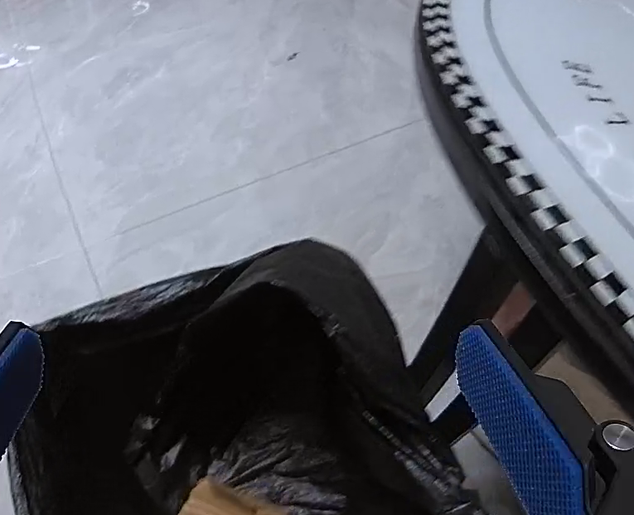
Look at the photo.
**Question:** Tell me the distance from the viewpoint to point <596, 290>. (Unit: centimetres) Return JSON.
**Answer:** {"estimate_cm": 21.0}

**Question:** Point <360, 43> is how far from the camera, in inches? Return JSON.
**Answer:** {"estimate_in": 44.5}

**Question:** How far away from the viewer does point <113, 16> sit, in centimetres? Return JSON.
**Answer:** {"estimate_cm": 114.4}

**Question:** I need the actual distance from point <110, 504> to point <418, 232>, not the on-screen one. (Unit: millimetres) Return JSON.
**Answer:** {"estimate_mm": 570}

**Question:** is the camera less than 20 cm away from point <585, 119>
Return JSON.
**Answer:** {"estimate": false}

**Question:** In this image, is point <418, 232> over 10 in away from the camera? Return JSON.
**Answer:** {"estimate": true}

